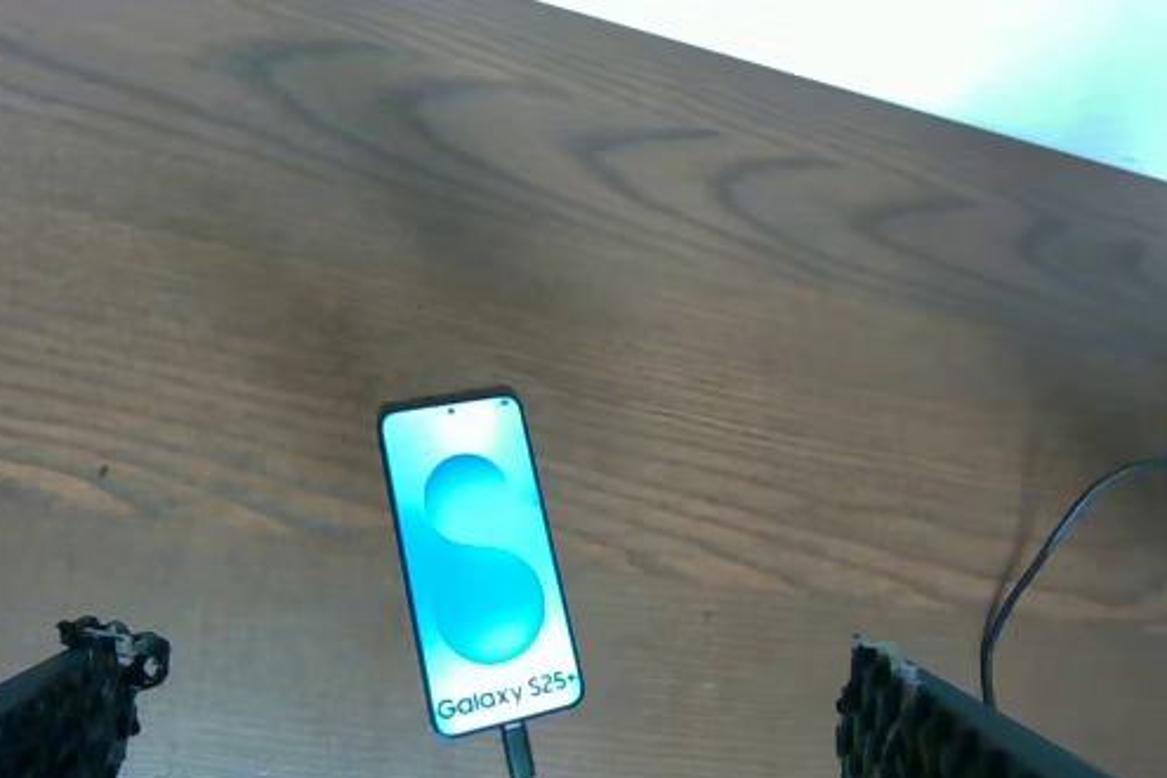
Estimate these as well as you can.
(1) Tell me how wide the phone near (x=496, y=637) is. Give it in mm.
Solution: Around 75 mm.
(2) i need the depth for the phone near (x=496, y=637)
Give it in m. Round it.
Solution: Around 0.37 m.
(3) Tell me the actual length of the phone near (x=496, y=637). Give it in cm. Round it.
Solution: Around 16 cm.
